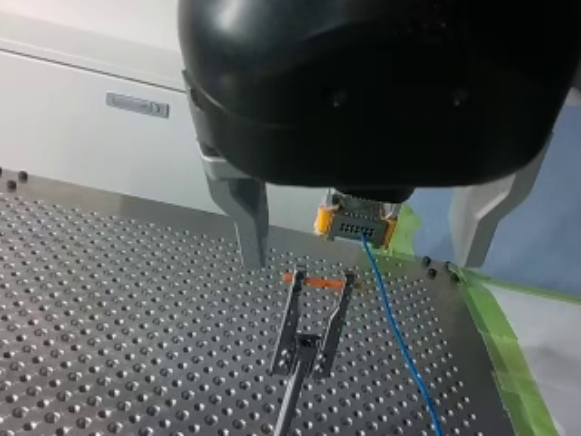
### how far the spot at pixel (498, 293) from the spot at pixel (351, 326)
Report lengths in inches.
It's about 9.8 in.

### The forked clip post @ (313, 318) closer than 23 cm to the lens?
No

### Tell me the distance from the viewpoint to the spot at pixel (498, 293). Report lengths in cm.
67.5 cm, roughly.

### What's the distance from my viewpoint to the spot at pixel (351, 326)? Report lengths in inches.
20.8 in, roughly.

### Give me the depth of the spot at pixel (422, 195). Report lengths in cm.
95.2 cm, roughly.

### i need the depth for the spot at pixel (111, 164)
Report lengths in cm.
Looks like 114.2 cm.

